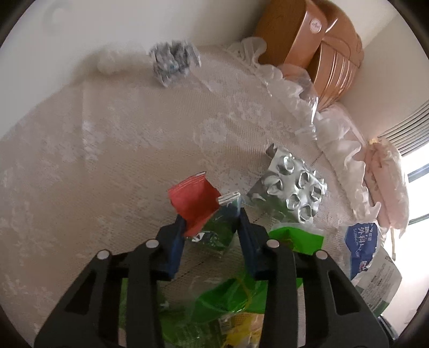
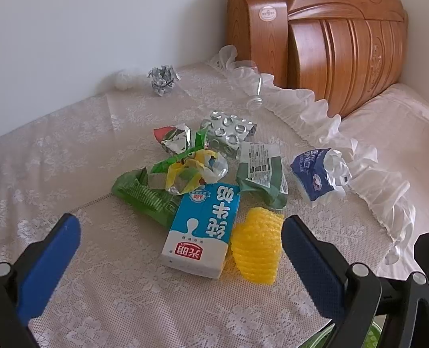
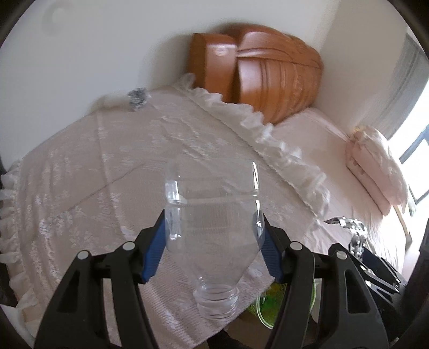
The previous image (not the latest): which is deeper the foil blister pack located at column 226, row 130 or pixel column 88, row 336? foil blister pack located at column 226, row 130
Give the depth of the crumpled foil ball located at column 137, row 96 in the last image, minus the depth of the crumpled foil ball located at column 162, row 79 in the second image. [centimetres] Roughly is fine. -9
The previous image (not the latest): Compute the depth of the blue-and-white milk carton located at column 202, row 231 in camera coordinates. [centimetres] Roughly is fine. 25
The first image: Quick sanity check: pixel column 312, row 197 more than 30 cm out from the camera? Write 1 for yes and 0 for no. 0
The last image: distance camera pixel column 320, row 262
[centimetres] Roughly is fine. 6
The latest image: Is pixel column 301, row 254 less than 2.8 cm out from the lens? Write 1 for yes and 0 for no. 0
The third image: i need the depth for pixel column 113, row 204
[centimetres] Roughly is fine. 23
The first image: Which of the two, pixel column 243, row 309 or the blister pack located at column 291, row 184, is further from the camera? blister pack located at column 291, row 184
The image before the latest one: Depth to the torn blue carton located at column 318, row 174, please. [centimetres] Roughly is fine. 30
